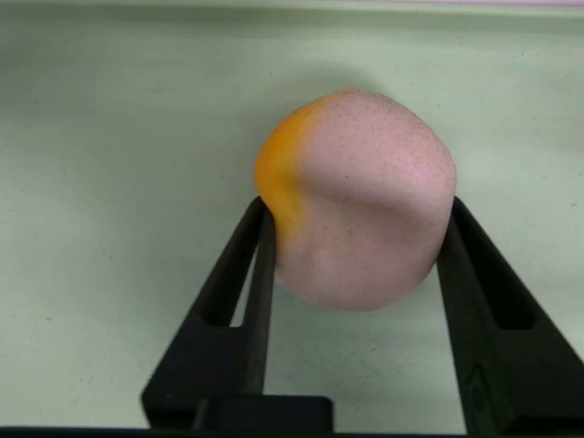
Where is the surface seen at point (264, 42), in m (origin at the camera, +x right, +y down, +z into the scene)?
(-0.009, -0.058, 0.133)

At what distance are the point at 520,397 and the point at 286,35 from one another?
120mm

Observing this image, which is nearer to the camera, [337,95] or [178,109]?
[337,95]

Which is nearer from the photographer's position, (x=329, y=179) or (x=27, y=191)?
(x=329, y=179)

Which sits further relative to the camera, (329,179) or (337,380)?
(337,380)

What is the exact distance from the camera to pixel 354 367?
0.148 meters

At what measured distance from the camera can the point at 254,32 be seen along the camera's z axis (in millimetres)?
133

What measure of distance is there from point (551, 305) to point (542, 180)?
44 millimetres

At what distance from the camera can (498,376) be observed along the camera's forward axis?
71 millimetres

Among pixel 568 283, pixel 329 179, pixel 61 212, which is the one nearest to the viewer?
pixel 329 179

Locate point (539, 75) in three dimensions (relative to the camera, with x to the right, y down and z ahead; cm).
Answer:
(7.9, -4.6, 12.3)

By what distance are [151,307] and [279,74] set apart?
98 millimetres

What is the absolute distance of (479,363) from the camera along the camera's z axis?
81 millimetres

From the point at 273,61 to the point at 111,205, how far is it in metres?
0.078

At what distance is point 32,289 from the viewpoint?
0.161 meters

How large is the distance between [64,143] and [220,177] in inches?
2.30

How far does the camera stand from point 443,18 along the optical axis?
0.406 ft

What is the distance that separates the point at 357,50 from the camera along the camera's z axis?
0.129m

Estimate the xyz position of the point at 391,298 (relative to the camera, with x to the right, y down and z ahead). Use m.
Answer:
(0.029, 0.023, 0.115)

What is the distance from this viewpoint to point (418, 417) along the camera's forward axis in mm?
147

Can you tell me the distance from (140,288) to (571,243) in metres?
0.156

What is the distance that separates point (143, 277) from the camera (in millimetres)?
154

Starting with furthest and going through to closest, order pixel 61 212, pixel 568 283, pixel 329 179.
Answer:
pixel 61 212 → pixel 568 283 → pixel 329 179
